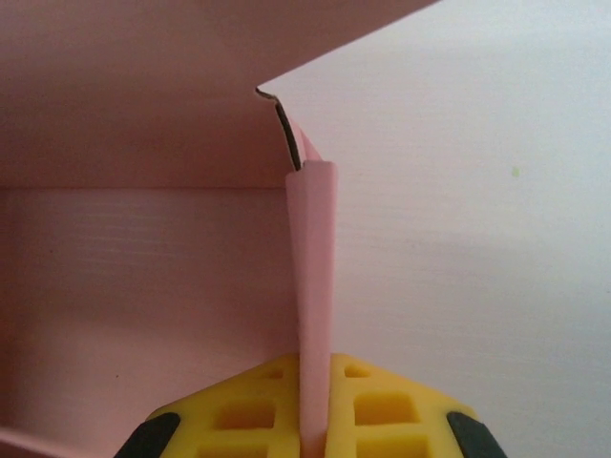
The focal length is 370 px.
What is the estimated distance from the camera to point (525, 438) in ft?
0.362

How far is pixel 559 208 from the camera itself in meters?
0.132

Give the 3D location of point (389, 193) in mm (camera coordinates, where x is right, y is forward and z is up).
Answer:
(33, 148, 14)

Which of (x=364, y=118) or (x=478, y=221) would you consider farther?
(x=364, y=118)

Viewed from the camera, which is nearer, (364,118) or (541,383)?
(541,383)

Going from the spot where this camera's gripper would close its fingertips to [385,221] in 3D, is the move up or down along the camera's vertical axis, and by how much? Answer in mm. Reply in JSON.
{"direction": "up", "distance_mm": 38}

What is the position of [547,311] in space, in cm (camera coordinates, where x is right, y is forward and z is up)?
(7.9, 12.1, -2.7)

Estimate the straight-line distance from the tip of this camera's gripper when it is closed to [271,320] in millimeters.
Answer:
43

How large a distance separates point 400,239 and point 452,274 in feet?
0.073

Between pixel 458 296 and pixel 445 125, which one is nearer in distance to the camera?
pixel 458 296

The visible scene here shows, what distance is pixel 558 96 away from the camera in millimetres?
147

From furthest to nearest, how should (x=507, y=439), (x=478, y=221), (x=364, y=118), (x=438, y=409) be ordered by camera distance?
(x=364, y=118)
(x=478, y=221)
(x=507, y=439)
(x=438, y=409)

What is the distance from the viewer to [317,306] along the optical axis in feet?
0.203

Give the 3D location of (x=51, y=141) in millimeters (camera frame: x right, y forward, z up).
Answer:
(-87, 126, 30)

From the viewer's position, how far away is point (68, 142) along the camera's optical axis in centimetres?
12.6

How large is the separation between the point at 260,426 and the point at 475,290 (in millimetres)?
91

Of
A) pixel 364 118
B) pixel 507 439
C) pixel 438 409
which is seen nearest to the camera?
pixel 438 409

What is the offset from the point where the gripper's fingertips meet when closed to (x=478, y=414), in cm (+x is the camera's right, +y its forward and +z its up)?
(5.2, 2.2, -2.2)

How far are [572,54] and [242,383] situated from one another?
0.583 feet

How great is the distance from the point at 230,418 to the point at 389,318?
0.247ft

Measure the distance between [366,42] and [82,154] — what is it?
134mm

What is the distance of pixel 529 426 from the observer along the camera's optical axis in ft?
0.365

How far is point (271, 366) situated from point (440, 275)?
7.6 centimetres

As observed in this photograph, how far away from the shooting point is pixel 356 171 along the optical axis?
15.4cm

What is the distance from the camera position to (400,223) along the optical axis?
0.468 ft

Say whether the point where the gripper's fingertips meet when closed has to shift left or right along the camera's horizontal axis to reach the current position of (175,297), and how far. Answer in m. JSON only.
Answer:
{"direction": "left", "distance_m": 0.052}

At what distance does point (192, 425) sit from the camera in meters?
0.060
